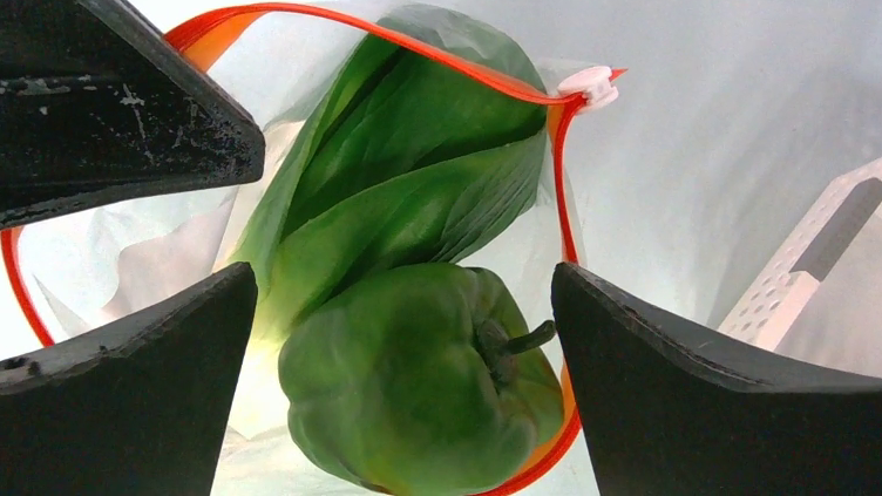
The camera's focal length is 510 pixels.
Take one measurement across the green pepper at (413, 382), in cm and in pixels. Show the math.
Physical span ~ 8.5 cm
Edges: (287, 397), (551, 367)
Span in the image = sqrt((551 - 287)**2 + (397 - 367)**2) = 266 px
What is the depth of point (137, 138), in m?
0.098
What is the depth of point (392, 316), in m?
0.144
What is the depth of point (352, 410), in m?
0.144
